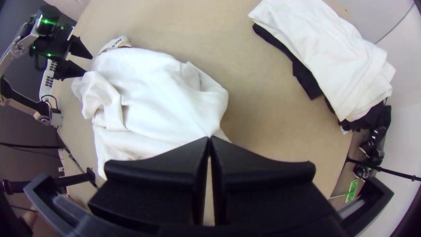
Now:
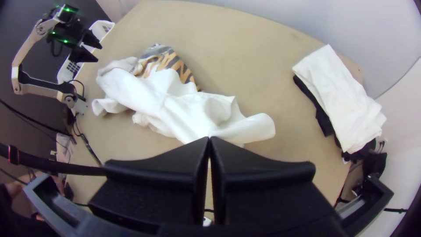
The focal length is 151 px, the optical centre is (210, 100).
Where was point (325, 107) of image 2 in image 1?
[302, 59]
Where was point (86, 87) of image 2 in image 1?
[58, 100]
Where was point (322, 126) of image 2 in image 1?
[304, 86]
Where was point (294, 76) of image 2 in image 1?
[253, 24]
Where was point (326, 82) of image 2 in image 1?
[298, 23]
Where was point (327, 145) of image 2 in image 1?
[317, 111]
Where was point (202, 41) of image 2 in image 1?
[143, 15]
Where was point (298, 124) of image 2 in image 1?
[268, 87]
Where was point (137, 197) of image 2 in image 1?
on the gripper
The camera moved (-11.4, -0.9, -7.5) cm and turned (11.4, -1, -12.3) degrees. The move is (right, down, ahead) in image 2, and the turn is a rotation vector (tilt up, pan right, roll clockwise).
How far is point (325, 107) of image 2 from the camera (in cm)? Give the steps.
Same point in image 1: (302, 59)
Lens distortion: too large to triangulate
Estimated depth: about 29.4 cm
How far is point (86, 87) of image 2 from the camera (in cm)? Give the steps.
Same point in image 1: (58, 100)
Lens distortion: too large to triangulate
Estimated depth: about 52.6 cm
